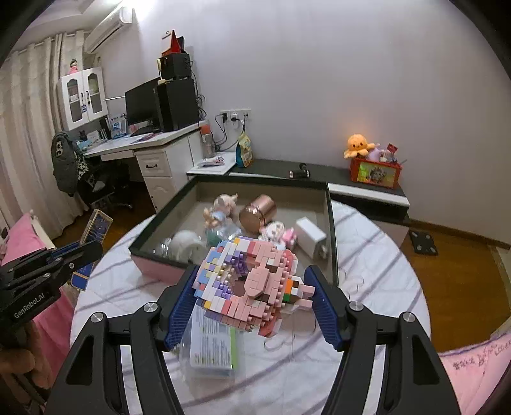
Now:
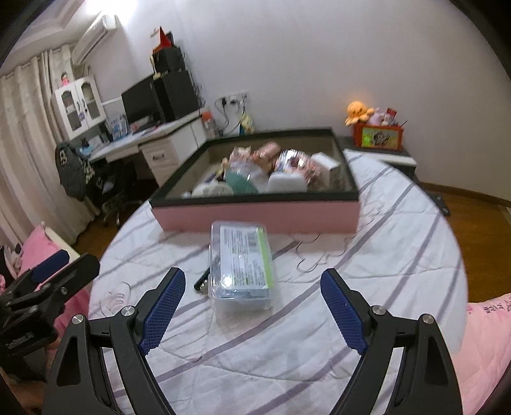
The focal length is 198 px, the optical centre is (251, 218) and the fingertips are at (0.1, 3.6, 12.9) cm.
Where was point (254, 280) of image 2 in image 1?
[219, 361]
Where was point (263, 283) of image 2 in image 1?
[228, 364]
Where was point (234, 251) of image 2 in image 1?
[205, 330]
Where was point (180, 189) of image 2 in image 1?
[161, 234]
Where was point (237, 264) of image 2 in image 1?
[206, 345]
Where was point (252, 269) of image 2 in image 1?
[219, 350]
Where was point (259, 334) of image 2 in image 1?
[222, 398]
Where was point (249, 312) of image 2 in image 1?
[214, 379]
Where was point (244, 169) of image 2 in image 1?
[224, 230]
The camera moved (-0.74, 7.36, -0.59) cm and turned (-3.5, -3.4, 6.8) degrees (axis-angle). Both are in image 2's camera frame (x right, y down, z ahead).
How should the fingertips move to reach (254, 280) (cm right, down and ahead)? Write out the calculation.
Match in image 1: (219, 361)
Lens distortion: too large to triangulate
Estimated depth ≈ 16.3 cm
Right of the camera ≈ 0.2 cm
Down from the camera ≈ 5.3 cm
Offset = (right, down, depth) - fingertips = (0.2, 5.3, 16.3) - (0.1, 3.6, 12.9) = (0.1, 1.7, 3.4) cm
Between the fingers? no
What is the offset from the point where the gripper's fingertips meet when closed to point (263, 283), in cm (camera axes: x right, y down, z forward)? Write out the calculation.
Match in image 1: (228, 364)
Lens distortion: too large to triangulate
Estimated depth ≈ 16.3 cm
Right of the camera ≈ 1.1 cm
Down from the camera ≈ 5.6 cm
Offset = (right, down, depth) - fingertips = (1.1, 5.6, 16.3) - (0.1, 3.6, 12.9) = (1.0, 2.0, 3.4) cm
Between the fingers? no
